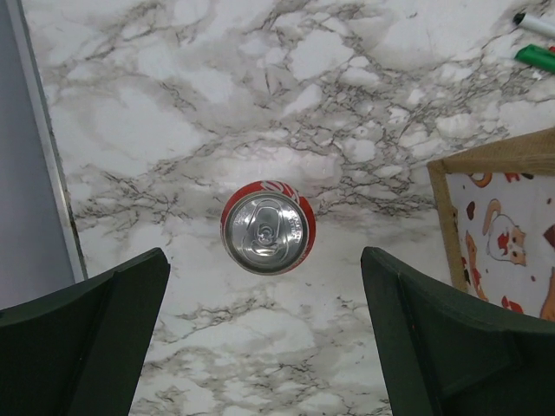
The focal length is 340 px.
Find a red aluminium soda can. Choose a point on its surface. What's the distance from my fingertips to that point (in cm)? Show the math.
Where the fingertips would meet: pixel (264, 254), depth: about 14.9 cm
Red aluminium soda can: pixel (269, 221), depth: about 21.5 cm
Forward = object depth - fingertip depth = 21.5 - 14.9 = 6.6 cm
Right of the fingertips: about 0.0 cm
Down from the fingertips: about -1.3 cm
Total distance = sqrt(forward^2 + right^2 + down^2) = sqrt(6.6^2 + 0.0^2 + (-1.3)^2) = 6.7 cm
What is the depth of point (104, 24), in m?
0.32
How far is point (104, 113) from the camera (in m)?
0.32
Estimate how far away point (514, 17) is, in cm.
30.2
